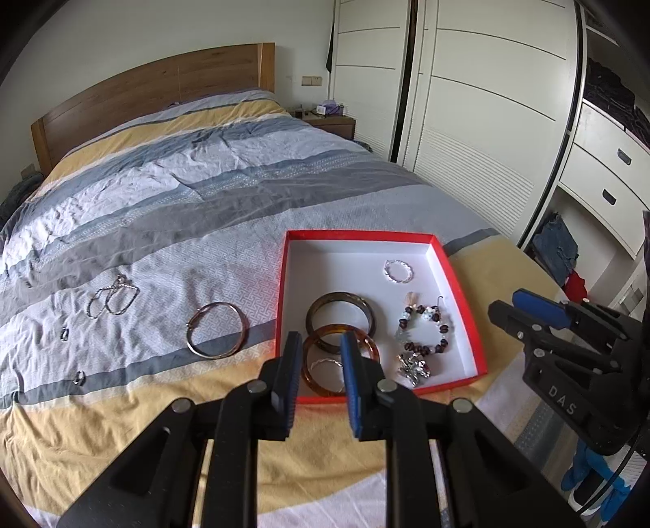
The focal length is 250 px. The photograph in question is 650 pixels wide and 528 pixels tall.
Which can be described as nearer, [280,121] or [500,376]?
[500,376]

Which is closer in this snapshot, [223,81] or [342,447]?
[342,447]

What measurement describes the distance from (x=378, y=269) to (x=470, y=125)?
1042 mm

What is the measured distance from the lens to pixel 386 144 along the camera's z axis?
138.8 centimetres

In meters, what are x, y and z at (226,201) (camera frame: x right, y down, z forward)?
(-0.178, -0.134, 0.427)

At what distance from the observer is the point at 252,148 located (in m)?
0.682

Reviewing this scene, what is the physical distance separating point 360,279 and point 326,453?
20.4 centimetres

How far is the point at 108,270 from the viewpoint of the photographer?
0.292 metres

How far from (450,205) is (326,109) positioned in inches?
58.44

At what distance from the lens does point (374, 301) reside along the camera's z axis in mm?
288

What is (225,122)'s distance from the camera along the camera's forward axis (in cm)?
102.7

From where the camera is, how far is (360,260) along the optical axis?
33.0cm

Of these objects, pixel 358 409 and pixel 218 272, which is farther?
pixel 218 272

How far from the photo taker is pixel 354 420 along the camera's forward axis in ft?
0.226

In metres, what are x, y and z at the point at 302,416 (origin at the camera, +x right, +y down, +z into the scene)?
(-0.017, 0.125, 0.191)

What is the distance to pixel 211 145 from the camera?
725 mm

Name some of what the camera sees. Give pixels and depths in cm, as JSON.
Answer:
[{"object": "bedspread", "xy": [162, 227], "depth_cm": 37.0}]

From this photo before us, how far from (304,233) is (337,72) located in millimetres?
1884
